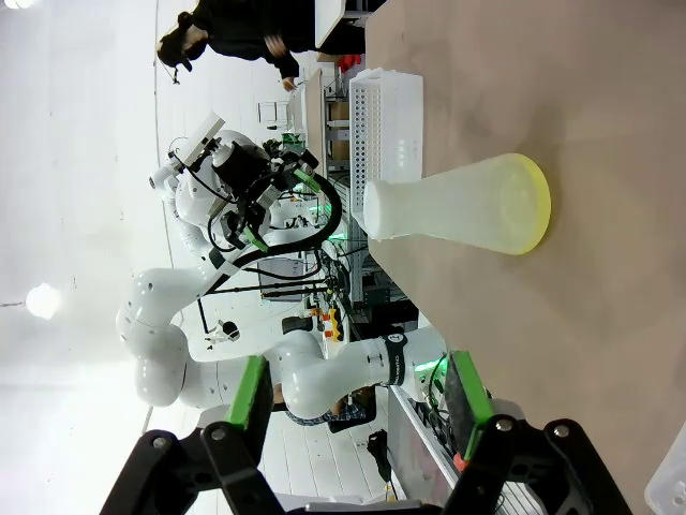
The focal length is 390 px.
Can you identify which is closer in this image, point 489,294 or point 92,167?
point 489,294

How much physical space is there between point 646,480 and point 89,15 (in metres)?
5.48

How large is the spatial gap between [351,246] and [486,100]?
5.000ft

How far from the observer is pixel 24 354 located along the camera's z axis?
3.91 m

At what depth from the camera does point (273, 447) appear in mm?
3218

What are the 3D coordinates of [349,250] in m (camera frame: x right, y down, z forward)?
(0.022, -0.068, 1.932)

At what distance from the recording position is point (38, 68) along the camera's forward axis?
3219 mm

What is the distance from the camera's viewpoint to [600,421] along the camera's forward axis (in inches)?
10.79

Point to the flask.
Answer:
(456, 205)

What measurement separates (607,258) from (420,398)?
2.372ft

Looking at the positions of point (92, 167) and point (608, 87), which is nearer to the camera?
point (608, 87)

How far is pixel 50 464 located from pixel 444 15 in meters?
4.10

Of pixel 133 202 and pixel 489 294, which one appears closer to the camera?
pixel 489 294

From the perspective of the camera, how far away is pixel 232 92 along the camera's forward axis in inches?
151.87

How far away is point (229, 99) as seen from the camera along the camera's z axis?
12.715ft

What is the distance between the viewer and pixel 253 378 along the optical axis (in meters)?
0.12

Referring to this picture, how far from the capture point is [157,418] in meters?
3.40

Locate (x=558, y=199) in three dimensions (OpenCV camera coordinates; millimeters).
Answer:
(200, -61, 321)
